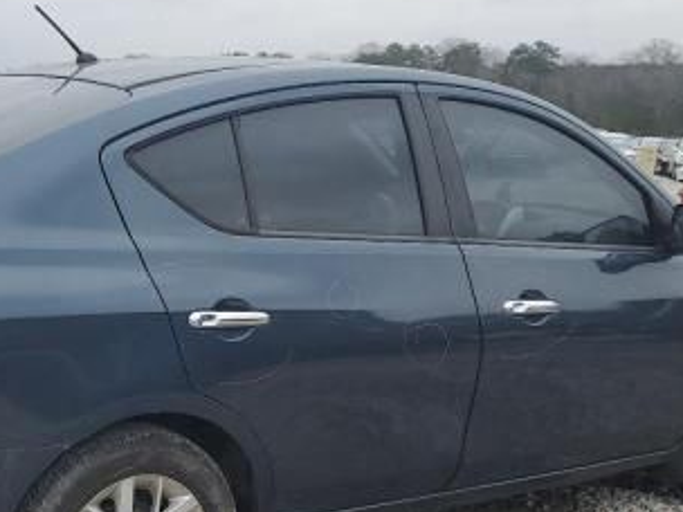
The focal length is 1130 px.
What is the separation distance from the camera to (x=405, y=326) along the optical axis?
3.33 meters

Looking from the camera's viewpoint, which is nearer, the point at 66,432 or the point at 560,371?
the point at 66,432

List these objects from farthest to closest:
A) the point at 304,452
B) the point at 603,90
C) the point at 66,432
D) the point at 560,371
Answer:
1. the point at 603,90
2. the point at 560,371
3. the point at 304,452
4. the point at 66,432

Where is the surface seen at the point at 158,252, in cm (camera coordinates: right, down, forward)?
(-47, -1, 288)

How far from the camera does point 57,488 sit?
267cm

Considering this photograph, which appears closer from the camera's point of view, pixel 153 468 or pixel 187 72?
pixel 153 468

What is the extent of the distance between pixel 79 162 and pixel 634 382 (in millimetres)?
2188

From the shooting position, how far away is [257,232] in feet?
10.2

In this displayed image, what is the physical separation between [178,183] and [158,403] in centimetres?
61

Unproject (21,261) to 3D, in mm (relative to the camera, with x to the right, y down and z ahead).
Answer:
(-764, 10, 2653)

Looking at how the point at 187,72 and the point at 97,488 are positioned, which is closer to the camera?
the point at 97,488

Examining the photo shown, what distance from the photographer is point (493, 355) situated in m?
3.56

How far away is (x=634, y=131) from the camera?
212ft

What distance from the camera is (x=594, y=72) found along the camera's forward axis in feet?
231

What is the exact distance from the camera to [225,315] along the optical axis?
9.59 ft

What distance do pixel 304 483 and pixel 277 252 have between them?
0.67 m

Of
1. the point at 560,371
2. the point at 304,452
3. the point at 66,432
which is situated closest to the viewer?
the point at 66,432

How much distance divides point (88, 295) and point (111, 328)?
0.32 feet

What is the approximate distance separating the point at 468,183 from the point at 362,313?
684 millimetres

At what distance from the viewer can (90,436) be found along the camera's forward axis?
2.74 meters

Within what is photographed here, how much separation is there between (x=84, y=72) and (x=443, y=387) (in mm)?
1477

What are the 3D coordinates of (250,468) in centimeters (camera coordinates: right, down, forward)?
(-25, 58, 308)

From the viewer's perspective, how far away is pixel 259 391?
300 cm
